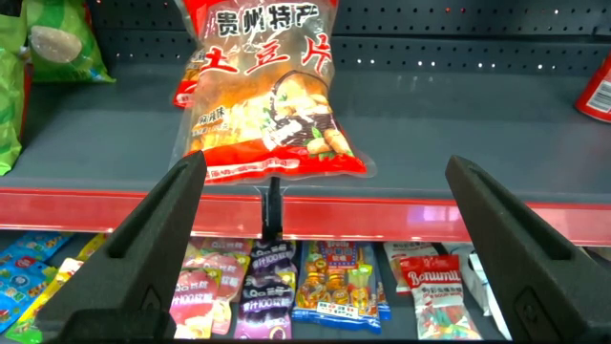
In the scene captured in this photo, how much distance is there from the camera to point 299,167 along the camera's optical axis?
296 mm

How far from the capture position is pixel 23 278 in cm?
57.8

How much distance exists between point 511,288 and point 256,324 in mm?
591

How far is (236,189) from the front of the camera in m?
0.291

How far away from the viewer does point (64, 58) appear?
41.6 centimetres

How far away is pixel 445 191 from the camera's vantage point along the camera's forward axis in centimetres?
30.7

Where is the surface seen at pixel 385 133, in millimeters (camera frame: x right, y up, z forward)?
(98, 54, 377)

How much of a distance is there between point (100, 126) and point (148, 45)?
17.1 cm

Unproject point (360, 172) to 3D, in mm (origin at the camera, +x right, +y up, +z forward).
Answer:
(56, 5, 310)

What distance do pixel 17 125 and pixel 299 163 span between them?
1.022ft

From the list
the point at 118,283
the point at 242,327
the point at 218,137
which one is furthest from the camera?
the point at 242,327

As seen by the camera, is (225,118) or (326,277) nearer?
(225,118)

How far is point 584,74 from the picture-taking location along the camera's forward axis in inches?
19.37

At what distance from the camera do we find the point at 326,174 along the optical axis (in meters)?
0.305

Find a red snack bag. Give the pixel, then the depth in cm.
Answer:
[263,86], 29.6 cm

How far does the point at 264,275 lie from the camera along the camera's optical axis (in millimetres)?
658

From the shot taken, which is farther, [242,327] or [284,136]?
[242,327]

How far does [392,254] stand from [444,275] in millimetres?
111
